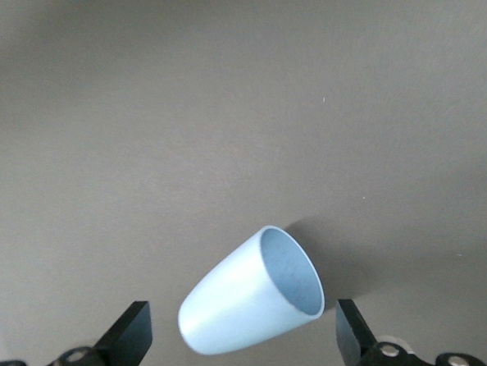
How far must the jaws travel forward to reach the level of the cup at x=246, y=304? In cm, please.
4.0
does the gripper's pointing line pass within 2 cm of the cup at x=246, y=304
Yes or no?
yes
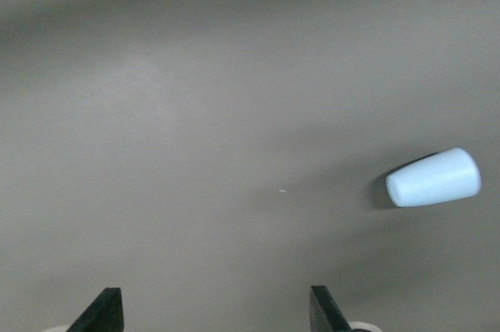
How far must the jaws travel forward to reach the level of the cup at x=433, y=177? In cm, please.
30.8
